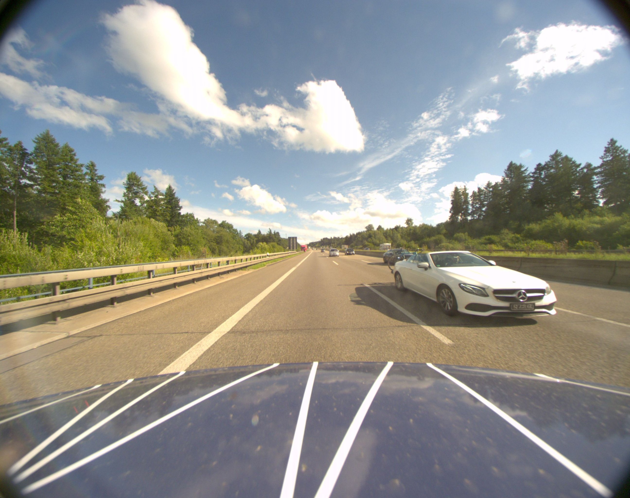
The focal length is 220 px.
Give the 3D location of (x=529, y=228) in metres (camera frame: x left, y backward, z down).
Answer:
(-65.10, -67.70, -7.11)

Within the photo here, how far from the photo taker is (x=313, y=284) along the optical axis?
10.5 metres

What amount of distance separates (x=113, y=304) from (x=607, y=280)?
52.5ft

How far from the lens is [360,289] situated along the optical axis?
919 centimetres

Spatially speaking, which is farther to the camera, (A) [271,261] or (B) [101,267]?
(A) [271,261]

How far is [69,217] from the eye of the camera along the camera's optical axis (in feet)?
123

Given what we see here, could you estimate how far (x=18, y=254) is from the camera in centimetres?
1343

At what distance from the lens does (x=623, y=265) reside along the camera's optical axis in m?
7.62

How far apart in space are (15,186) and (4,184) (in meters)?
1.51

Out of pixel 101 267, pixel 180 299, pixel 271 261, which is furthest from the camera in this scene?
pixel 271 261

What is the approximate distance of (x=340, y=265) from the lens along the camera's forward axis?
21.4 meters

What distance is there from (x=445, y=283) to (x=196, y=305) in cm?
732

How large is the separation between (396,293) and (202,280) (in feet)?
31.9

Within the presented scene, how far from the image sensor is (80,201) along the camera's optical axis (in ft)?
128

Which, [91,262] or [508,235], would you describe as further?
[508,235]

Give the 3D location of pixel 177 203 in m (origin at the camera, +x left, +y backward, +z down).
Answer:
(46.19, -73.64, -15.86)

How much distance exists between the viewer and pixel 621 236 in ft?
145

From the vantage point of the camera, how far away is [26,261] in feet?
44.8

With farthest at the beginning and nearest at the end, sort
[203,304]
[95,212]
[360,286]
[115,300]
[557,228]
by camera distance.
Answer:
[557,228], [95,212], [360,286], [203,304], [115,300]

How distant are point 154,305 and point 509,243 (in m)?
82.2

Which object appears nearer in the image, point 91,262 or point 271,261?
point 91,262

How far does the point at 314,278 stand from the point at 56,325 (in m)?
9.54

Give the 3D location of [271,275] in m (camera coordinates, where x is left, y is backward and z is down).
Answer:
(2.95, -14.52, 1.59)
